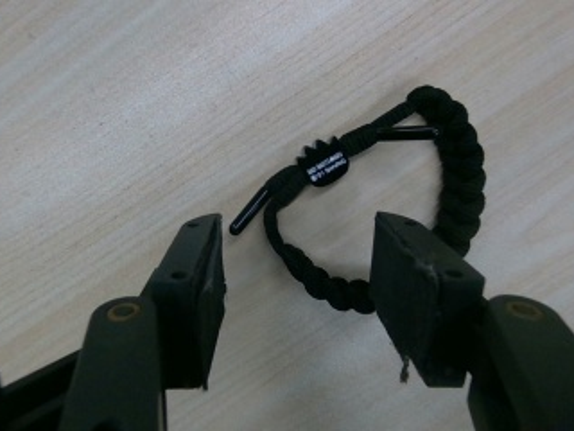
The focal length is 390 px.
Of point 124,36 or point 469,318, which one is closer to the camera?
point 469,318

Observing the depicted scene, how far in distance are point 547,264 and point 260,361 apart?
0.348ft

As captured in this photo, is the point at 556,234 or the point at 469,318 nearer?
the point at 469,318

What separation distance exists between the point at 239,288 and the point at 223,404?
0.139ft

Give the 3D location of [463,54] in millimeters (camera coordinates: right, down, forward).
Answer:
(57, -52, 127)

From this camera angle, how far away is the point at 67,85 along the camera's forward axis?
0.371ft

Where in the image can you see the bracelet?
[388, 193]

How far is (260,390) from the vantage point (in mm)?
136

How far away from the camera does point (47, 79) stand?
112mm

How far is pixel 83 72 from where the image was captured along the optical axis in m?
0.113

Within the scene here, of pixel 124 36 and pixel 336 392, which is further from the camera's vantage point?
pixel 336 392

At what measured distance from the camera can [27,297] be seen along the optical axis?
12.0 centimetres

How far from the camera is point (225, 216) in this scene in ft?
0.414

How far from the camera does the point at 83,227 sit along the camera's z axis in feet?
0.392

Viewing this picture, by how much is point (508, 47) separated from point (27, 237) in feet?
0.542

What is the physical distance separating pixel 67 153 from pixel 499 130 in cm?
13.9

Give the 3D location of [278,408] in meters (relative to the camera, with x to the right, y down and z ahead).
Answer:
(-0.003, 0.069, 0.138)

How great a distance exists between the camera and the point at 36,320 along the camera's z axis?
0.398ft
